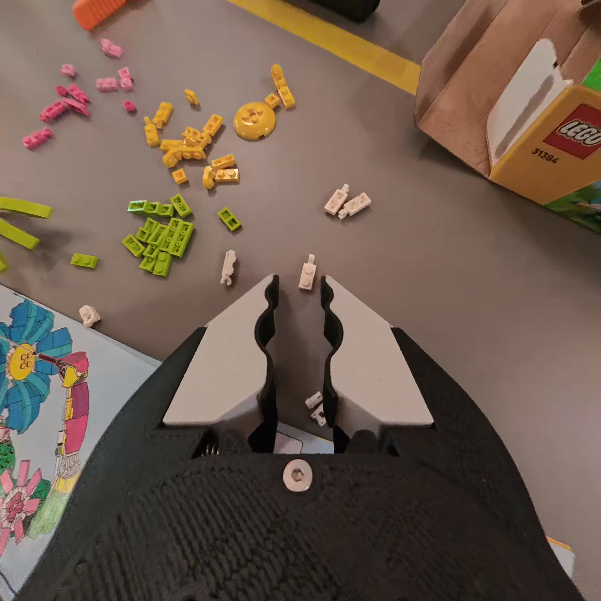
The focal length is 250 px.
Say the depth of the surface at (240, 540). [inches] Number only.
1.7

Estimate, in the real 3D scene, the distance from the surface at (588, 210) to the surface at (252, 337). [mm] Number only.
195

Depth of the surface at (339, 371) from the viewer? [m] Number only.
0.078

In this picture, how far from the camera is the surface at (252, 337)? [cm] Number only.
9.0

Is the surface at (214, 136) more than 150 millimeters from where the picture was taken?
Yes

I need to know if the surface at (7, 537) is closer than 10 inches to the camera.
Yes

